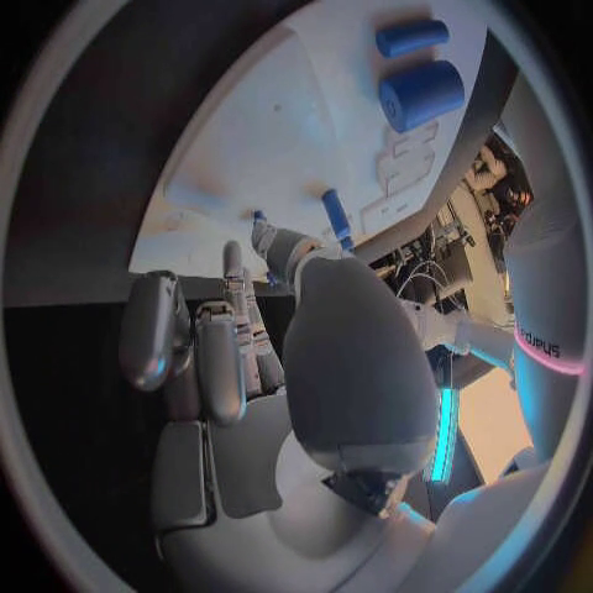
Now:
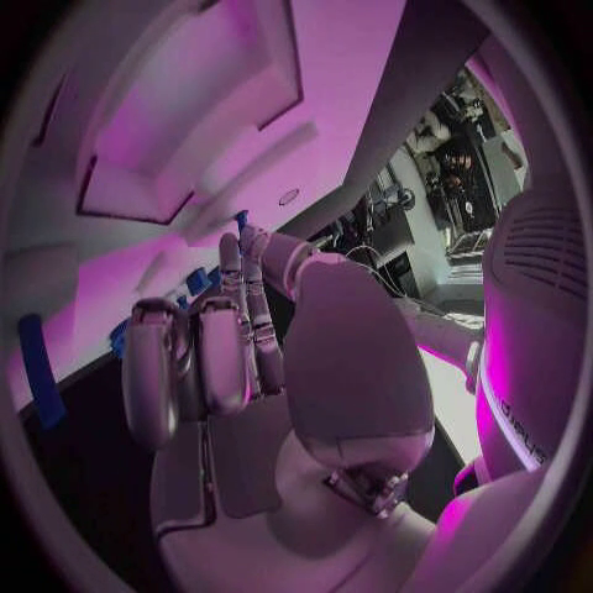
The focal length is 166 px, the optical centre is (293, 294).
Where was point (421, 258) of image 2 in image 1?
[479, 299]
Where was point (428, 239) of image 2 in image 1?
[486, 280]
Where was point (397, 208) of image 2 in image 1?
[457, 244]
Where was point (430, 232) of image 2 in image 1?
[489, 273]
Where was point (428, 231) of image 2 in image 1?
[487, 272]
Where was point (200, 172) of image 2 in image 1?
[399, 187]
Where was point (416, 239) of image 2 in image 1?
[475, 277]
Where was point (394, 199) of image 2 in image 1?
[455, 235]
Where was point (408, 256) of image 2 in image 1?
[465, 294]
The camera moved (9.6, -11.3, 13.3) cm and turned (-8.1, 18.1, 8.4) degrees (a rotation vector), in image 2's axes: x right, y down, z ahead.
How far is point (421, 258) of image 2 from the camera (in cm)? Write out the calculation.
Match in image 1: (479, 299)
Lens distortion: too large to triangulate
Depth ≈ 241.8 cm
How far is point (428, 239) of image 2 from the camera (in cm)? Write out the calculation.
Match in image 1: (486, 280)
Lens distortion: too large to triangulate
Depth ≈ 230.4 cm
